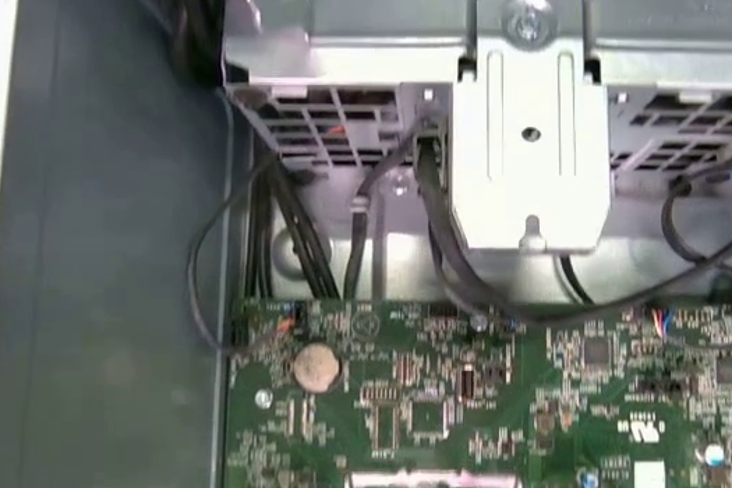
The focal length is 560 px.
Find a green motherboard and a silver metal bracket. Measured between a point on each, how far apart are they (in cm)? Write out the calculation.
Green motherboard: pixel (669, 460), depth ≈ 23.8 cm
Silver metal bracket: pixel (530, 123), depth ≈ 17.0 cm
Difference across the image ≈ 14.6 cm
Depth difference = 23.8 − 17.0 = 6.8 cm
Distance = √(difference across the image² + depth difference²) = √(14.6² + 6.8²) = 16.1 cm
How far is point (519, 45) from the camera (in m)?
0.17
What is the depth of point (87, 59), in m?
0.15
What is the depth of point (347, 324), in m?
0.25
